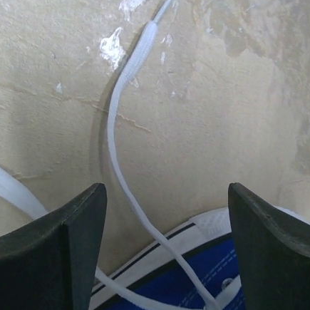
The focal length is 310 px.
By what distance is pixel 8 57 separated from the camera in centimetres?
13.9

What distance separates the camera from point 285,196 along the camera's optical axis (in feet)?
0.796

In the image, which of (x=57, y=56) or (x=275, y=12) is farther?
(x=275, y=12)

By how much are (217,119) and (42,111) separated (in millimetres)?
107

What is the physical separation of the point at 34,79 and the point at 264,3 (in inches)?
6.25

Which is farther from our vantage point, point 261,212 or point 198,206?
point 198,206

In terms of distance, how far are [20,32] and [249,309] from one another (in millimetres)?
149

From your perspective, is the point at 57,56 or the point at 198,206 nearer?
the point at 57,56

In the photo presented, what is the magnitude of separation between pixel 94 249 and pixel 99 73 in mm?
86

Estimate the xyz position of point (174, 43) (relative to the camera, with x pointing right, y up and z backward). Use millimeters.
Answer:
(12, 64, -177)

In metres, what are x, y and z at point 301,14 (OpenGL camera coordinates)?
(0.110, 0.105, -0.226)

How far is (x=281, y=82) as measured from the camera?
224 millimetres

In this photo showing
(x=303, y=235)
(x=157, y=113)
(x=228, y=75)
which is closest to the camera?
(x=303, y=235)

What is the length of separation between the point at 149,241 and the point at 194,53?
116 mm

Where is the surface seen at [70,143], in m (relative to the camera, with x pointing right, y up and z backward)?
(-0.042, 0.006, -0.156)

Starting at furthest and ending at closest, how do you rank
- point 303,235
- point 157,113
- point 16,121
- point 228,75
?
point 228,75
point 157,113
point 16,121
point 303,235

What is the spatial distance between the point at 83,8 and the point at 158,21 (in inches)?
1.64

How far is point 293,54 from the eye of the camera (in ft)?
0.745

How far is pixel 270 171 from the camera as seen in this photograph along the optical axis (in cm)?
23.0

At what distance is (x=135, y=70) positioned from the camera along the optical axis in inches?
6.61

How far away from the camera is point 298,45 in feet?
0.749

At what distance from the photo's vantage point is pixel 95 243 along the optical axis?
0.419ft

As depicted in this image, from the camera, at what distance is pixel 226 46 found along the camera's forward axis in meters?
0.196
